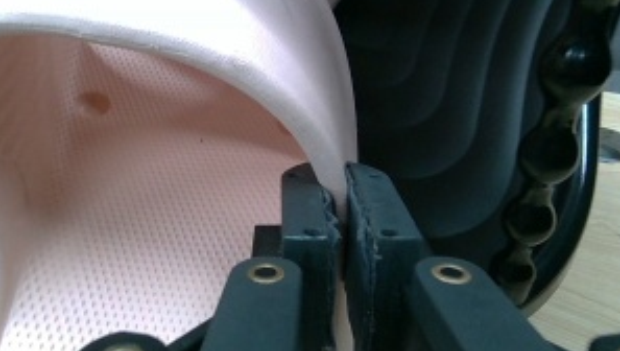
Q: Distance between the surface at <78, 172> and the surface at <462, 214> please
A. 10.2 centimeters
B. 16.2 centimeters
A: B
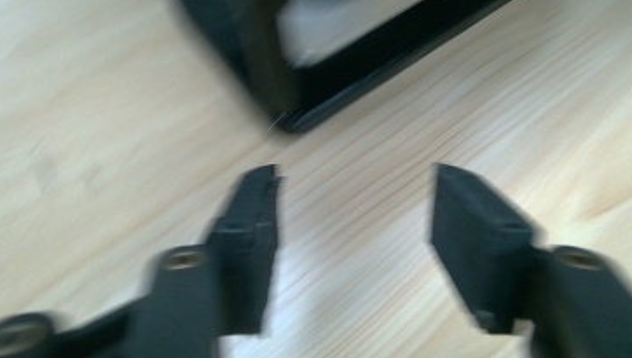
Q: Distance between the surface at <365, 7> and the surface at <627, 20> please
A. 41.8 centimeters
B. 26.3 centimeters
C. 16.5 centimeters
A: C
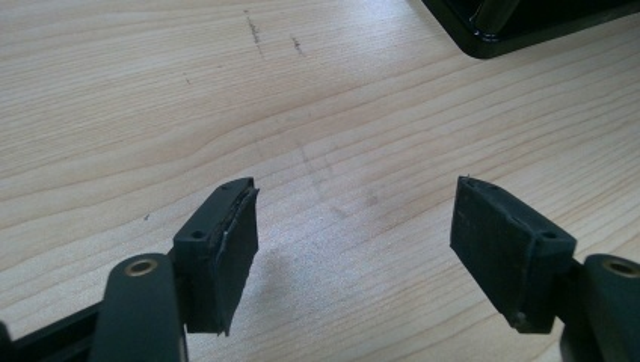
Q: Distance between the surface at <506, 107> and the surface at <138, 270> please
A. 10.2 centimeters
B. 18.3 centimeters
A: B
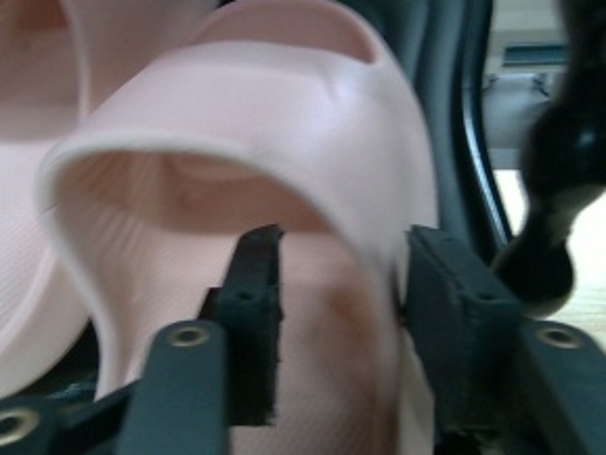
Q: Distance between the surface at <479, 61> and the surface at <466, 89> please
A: 1.6 centimeters
